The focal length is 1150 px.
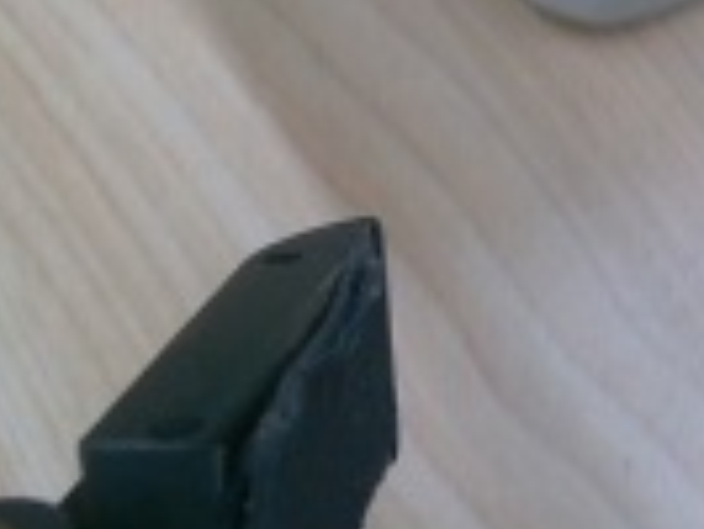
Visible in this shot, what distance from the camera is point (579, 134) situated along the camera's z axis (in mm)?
215

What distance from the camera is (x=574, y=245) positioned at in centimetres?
20.7

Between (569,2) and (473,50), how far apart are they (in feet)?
0.068

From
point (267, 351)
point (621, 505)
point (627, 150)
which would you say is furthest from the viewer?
point (627, 150)

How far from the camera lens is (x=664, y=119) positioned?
0.711 ft

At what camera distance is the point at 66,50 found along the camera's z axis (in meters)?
0.218

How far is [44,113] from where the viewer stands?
214mm

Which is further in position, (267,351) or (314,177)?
(314,177)

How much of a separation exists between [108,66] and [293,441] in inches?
6.00

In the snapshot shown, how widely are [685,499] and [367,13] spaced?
0.107 m

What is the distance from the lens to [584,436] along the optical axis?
19.5cm

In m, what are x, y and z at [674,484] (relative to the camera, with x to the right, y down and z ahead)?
(0.055, 0.038, 0.192)

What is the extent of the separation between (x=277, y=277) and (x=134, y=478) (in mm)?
23

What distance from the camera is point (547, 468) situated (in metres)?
0.193

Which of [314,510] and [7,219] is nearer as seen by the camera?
[314,510]

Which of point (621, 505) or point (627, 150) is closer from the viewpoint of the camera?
point (621, 505)

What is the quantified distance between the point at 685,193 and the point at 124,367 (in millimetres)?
102

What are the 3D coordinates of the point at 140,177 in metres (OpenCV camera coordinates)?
(-0.034, -0.015, 0.210)

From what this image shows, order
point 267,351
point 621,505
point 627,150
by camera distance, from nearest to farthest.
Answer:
point 267,351 < point 621,505 < point 627,150

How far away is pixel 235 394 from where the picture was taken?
0.073 meters

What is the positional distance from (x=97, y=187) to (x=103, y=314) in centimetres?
2.2

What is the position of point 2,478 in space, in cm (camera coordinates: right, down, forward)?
(-5.0, 3.2, 19.3)

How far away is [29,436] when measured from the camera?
195 millimetres
